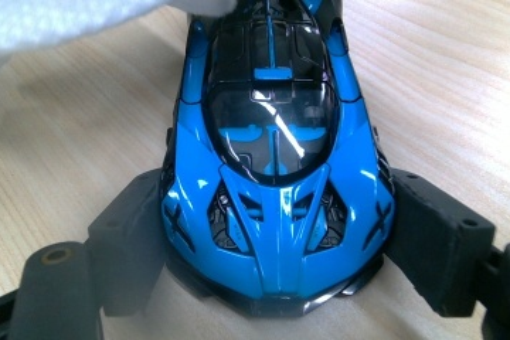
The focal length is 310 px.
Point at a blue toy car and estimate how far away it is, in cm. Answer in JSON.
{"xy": [276, 189], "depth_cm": 7.6}
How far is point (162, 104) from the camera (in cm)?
13.4
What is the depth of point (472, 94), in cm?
13.5
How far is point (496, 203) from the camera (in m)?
0.11
